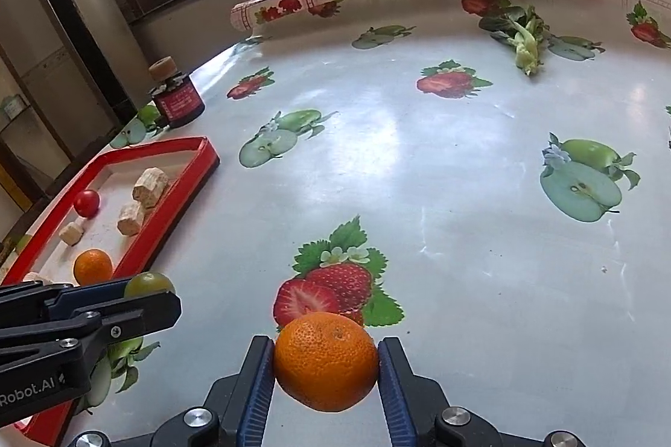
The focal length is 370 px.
<question>What would you say the width of the orange at <325, 359> is in mm? Answer in a sentence.</question>
<answer>A grasp on the orange at <325, 359> requires a jaw opening of about 34 mm.</answer>
<question>Estimate the true distance between the red-rimmed tray at <131, 256> and the red tomato at <87, 202>. [mm] Answer in a sentence.</question>
<answer>The distance separating the red-rimmed tray at <131, 256> and the red tomato at <87, 202> is roughly 164 mm.</answer>
<question>How far does the red-rimmed tray lie from the point of view of this shot in mm? Answer in a sentence.</question>
<answer>The red-rimmed tray is at a depth of 251 mm.</answer>
<question>please estimate depth for the green tomato at <144, 283>
[mm] Answer in a sentence.</question>
<answer>From where the picture was taken, the green tomato at <144, 283> is about 171 mm away.</answer>
<question>Length of the straight line joining the green tomato at <144, 283> and the orange at <325, 359> in mm? Answer in a sentence.</question>
<answer>The straight-line distance between the green tomato at <144, 283> and the orange at <325, 359> is 112 mm.</answer>
<question>How far does the red tomato at <87, 202> lie from the point of view of this shot in mm? Answer in a sentence.</question>
<answer>The camera's distance to the red tomato at <87, 202> comes out to 349 mm.</answer>
<question>what is distance of the orange at <325, 359> to the camera
[mm] Answer in a sentence.</question>
<answer>In camera coordinates, the orange at <325, 359> has a depth of 108 mm.</answer>
